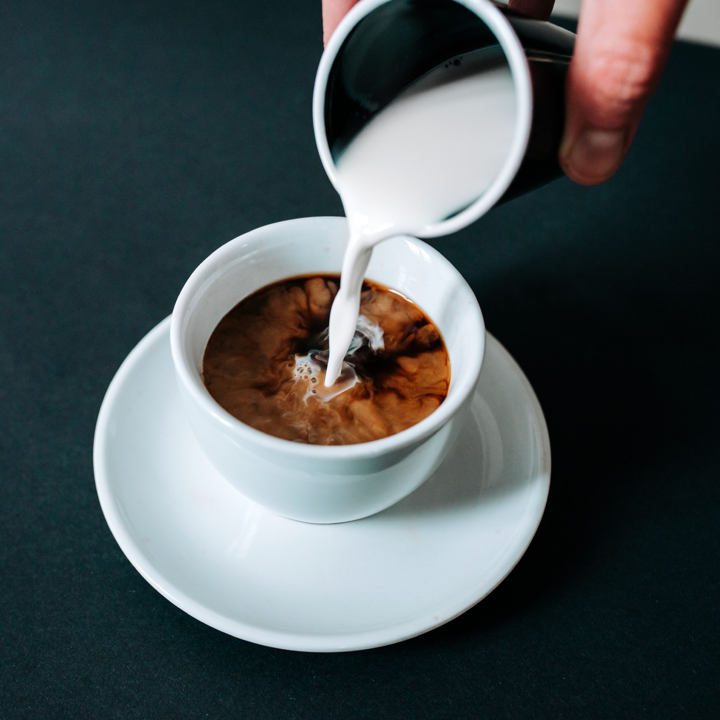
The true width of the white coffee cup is 9 cm.
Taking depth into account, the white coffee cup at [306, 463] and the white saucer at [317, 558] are 5 cm apart.
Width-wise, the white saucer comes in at 13 cm.
